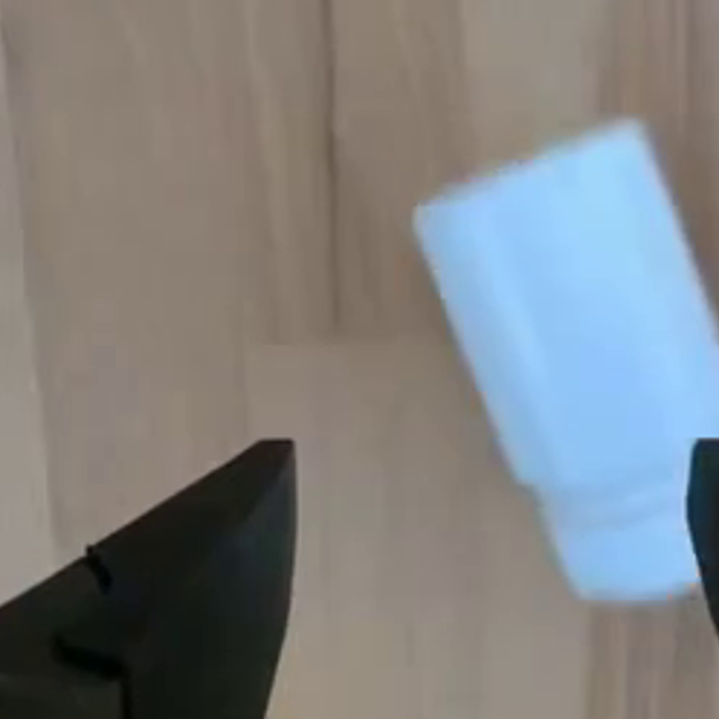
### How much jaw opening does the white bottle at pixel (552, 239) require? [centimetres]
That'd be about 4.5 cm.

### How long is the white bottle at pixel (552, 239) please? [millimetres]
Probably 88 mm.

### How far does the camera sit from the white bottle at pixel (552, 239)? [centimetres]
16.4 cm or so.

